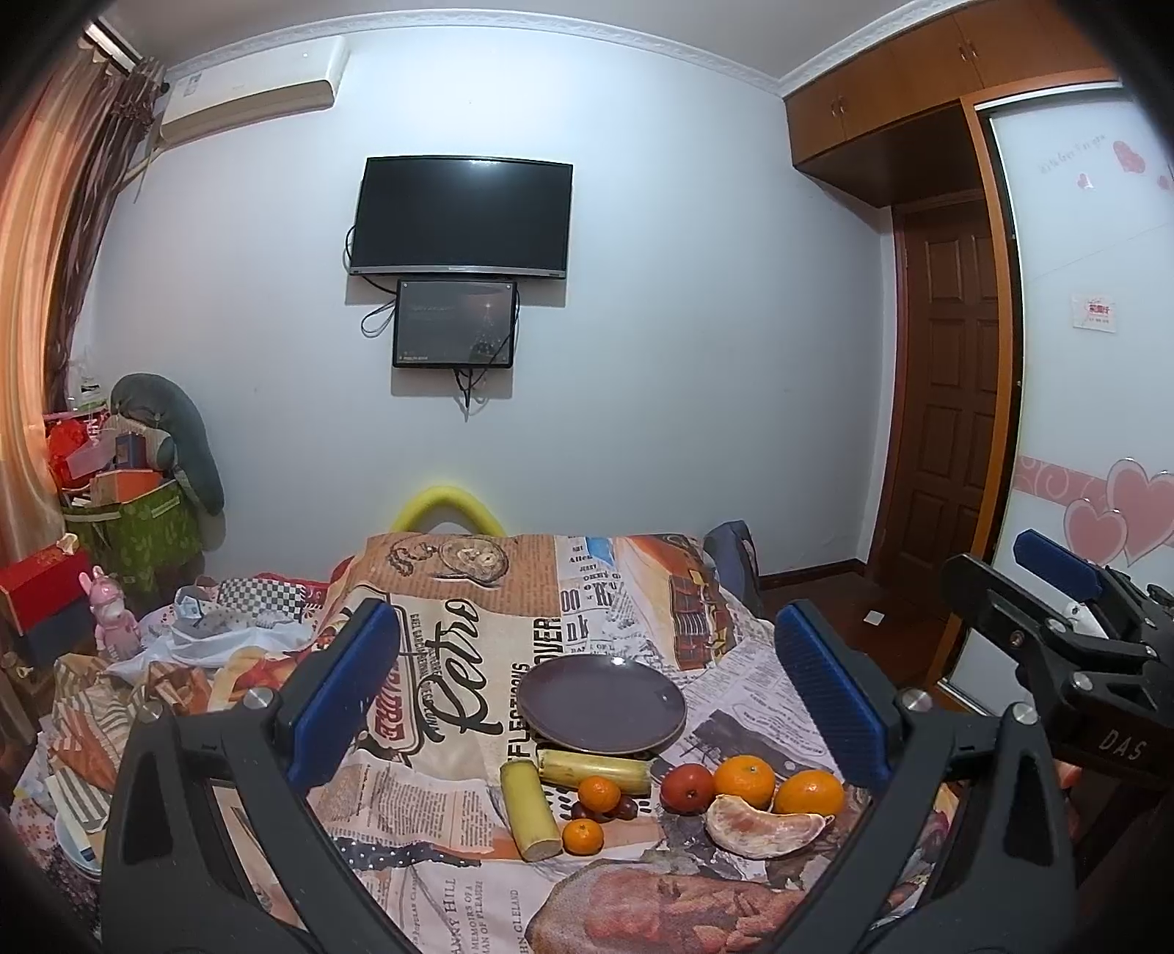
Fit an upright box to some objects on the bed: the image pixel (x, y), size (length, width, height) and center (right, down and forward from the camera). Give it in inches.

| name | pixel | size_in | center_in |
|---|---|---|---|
| orange tangerine | [580, 836] | [1.2, 0.7, 0.9] | [-0.1, 11.7, 11.0] |
| orange tangerine | [601, 795] | [1.2, 1.0, 1.4] | [0.4, 11.1, 12.5] |

